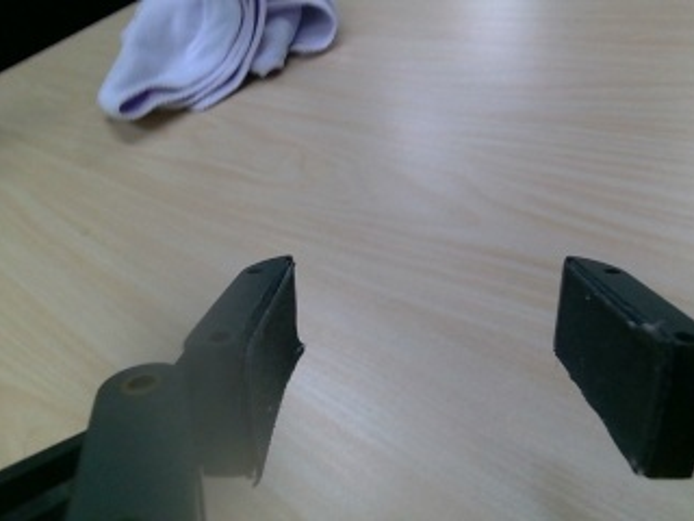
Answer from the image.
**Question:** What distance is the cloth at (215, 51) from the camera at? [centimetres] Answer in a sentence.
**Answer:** The estimated depth of the cloth at (215, 51) from the camera is 36.3 cm.

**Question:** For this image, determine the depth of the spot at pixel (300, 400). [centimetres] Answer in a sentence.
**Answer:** The spot at pixel (300, 400) lies at roughly 16.9 cm from the camera.

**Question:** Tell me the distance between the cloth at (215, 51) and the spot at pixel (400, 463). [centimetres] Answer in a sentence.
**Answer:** A string stretched from the cloth at (215, 51) to the spot at pixel (400, 463) would measure 33.2 cm.

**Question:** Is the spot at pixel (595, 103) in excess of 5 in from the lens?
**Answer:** Yes

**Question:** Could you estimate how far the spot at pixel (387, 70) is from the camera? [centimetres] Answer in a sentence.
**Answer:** The distance between the lens and the spot at pixel (387, 70) is 32.5 cm.

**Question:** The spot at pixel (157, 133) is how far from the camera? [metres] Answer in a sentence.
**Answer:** Looking through the camera, the spot at pixel (157, 133) is about 0.349 m away.

